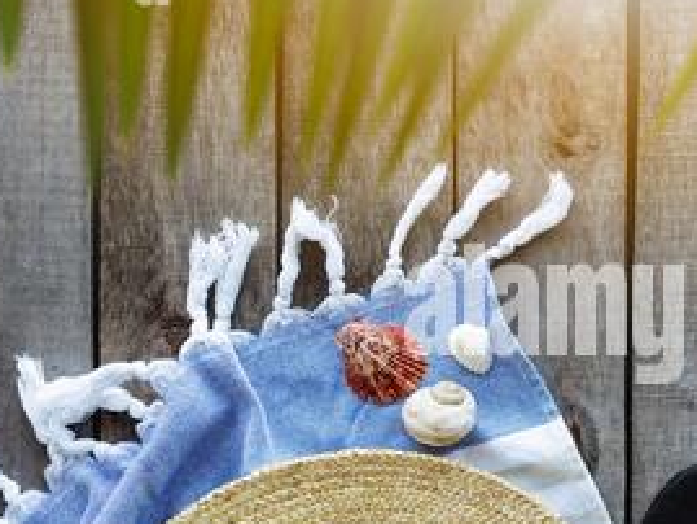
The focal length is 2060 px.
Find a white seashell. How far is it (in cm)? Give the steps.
Position in the image: (439, 416)
Opposite edges: (402, 424), (475, 405)
Size in the image = √((475 - 402)² + (424 - 405)²) = 75 px
True size ≈ 4.3 cm
Distance = focal length × true size / size in the image = 2060 × 4.3 / 75 = 118.1 cm
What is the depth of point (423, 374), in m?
1.214
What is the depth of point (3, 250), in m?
1.225
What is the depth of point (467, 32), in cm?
122.4
